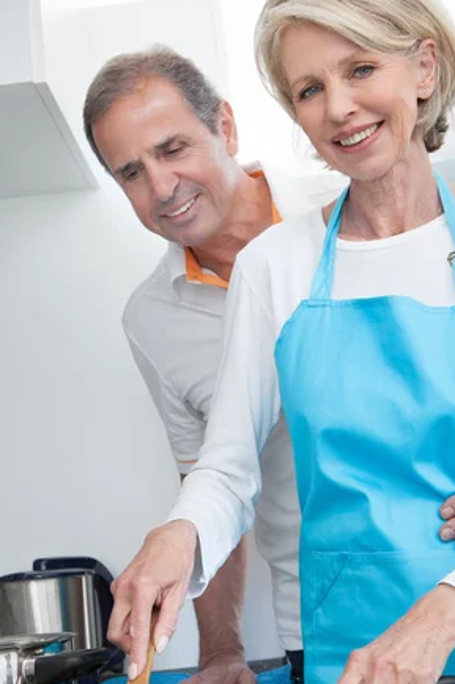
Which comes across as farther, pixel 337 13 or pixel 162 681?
pixel 162 681

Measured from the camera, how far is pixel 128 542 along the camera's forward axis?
1.99 m

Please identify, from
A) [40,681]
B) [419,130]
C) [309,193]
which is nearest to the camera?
[40,681]

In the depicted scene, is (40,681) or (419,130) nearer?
(40,681)

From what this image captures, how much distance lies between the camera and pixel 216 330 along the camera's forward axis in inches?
68.6

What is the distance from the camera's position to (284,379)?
45.3 inches

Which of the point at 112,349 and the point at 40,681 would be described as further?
the point at 112,349

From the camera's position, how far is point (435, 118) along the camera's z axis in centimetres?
124

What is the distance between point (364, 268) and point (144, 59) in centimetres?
68

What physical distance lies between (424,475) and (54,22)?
3.16ft

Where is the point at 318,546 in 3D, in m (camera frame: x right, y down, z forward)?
(0.09, 0.20, 1.10)

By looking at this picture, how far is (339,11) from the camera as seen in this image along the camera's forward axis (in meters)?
1.14

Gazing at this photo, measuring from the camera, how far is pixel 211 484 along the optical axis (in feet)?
3.69

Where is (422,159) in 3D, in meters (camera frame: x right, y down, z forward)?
(0.21, -0.20, 1.22)

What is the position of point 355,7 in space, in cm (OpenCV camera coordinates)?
(13, -34, 115)

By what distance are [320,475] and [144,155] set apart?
707 millimetres

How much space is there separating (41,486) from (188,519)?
3.37 ft

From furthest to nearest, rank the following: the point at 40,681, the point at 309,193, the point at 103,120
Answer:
the point at 309,193
the point at 103,120
the point at 40,681

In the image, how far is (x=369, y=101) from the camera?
3.76 ft

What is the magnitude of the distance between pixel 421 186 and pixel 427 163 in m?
0.04

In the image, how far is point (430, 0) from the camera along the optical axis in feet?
3.92

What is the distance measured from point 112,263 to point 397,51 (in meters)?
0.98

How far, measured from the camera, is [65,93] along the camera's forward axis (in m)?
1.72
